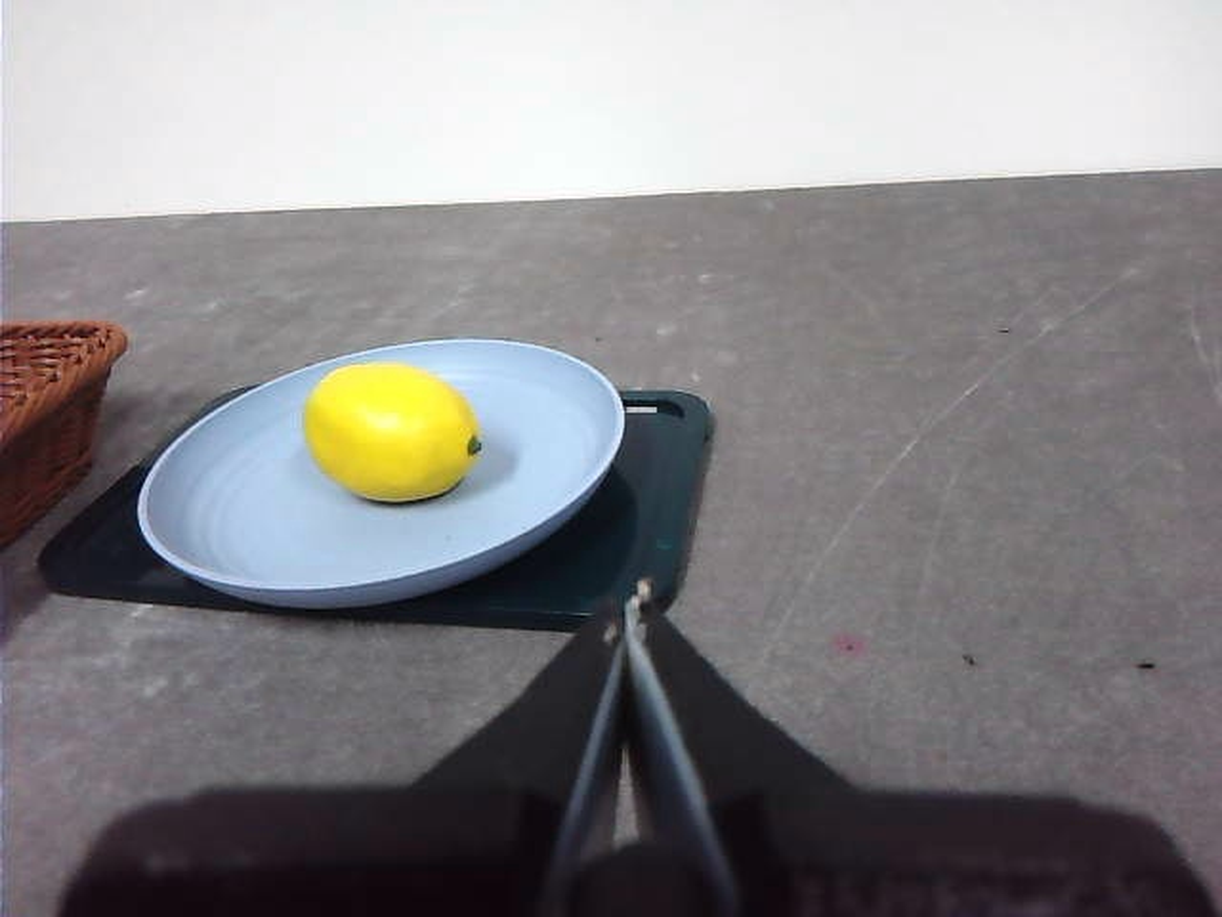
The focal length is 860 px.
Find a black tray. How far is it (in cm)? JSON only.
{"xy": [631, 533], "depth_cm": 34.2}
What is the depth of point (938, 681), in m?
0.274
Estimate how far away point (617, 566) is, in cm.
32.6
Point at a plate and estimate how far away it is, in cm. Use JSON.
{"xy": [239, 511], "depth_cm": 37.0}
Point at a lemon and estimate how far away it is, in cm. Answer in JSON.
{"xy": [392, 430], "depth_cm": 33.7}
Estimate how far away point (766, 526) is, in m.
0.348
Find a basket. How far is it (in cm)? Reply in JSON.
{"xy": [58, 440], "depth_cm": 39.0}
